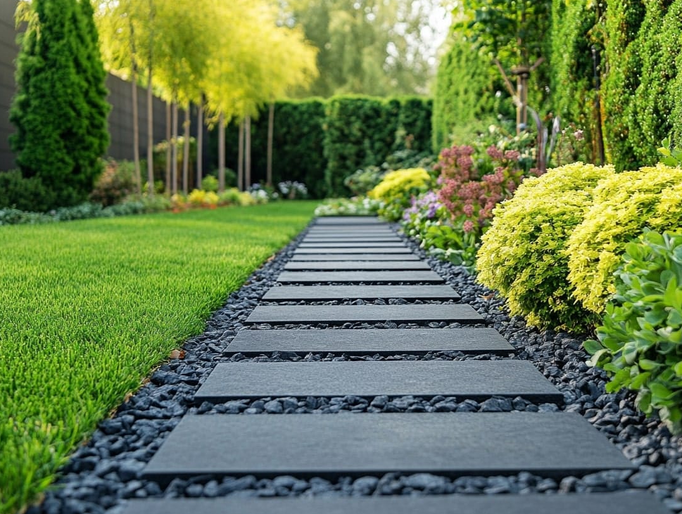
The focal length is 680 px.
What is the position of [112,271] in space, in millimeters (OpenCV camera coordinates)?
(-1441, 92, 4280)

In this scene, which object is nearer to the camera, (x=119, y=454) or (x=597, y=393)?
(x=119, y=454)

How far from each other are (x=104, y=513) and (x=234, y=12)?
12.4 meters

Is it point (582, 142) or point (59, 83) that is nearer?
point (582, 142)

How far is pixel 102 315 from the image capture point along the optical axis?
9.73 ft

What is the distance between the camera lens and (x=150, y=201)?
426 inches

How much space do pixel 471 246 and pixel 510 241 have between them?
1835 mm

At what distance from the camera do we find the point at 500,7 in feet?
21.2

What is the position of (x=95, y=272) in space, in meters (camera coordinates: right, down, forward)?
(-1.52, 0.10, 4.21)

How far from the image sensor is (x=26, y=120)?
28.7ft

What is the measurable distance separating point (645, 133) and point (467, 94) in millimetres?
6313

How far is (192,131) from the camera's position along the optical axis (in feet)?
60.6

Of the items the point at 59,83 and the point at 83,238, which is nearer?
the point at 83,238

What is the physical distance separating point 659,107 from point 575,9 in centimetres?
164

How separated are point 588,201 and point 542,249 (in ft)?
1.27

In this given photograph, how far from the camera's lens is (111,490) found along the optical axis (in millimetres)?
1463

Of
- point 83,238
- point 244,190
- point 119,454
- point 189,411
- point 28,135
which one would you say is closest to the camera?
point 119,454

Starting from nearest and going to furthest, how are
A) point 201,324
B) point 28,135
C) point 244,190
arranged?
1. point 201,324
2. point 28,135
3. point 244,190

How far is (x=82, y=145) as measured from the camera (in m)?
9.31

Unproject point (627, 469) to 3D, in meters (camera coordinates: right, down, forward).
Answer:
(0.65, 0.48, 1.53)

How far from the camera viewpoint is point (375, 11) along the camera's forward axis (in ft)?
84.6

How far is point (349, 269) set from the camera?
15.9ft

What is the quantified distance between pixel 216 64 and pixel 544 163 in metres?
8.58
